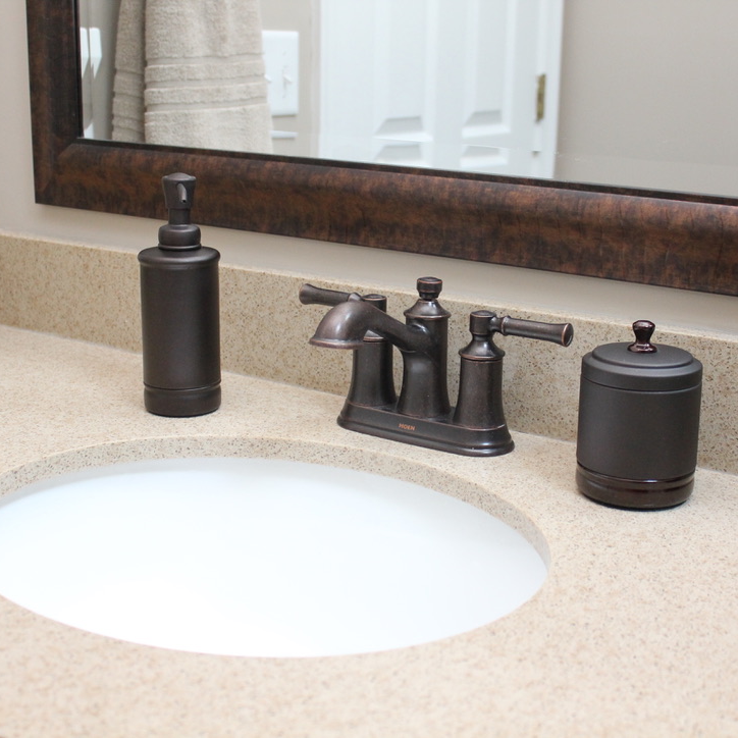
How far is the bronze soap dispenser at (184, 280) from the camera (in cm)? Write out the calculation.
Endpoints: (180, 172), (178, 416)
Actual span ≈ 24.1 cm
Span in pixels = √((180 − 178)² + (416 − 172)²) = 244 px
Focal length ≈ 1060 px
Depth = focal length × actual span / span in pixels = 1060 × 24.1 / 244 = 104.7 cm
